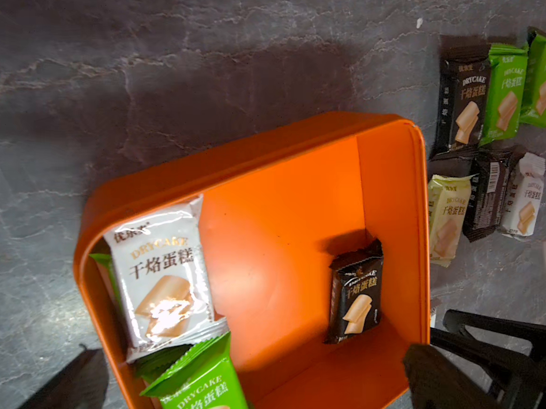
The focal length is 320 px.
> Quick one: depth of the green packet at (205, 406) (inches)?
Looks like 7.2 in.
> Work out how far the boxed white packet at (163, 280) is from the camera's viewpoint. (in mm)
Somewhere near 158 mm.
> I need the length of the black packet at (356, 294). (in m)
It measures roughly 0.065 m.
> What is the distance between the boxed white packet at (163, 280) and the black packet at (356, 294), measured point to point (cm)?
It's about 14.8 cm.
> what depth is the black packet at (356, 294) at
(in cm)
About 23.8 cm.
